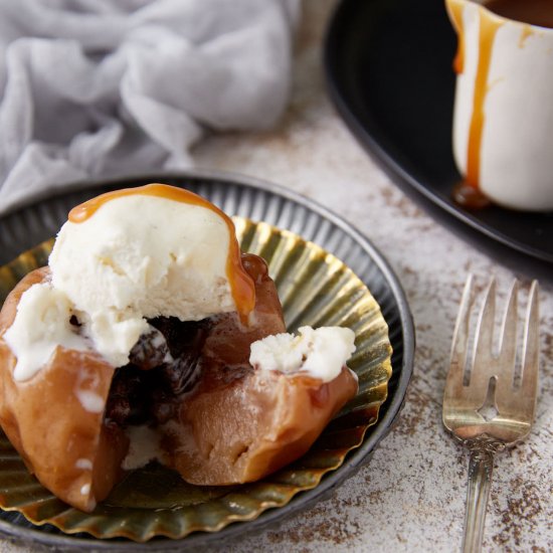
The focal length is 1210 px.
- will need to grip the fork tine seen at x=531, y=346, how wide is it
(Unit: centimetres)
- 0.5 centimetres
- Grasp planning: width of the scoop of vanilla ice cream seen at x=142, y=268? (Unit: centimetres)
- 4.4 centimetres
- How much is the distance from the fork tine seen at x=531, y=346 to the scoop of vanilla ice cream seen at x=142, y=268? (Unit: centimetres)
- 11.8 centimetres
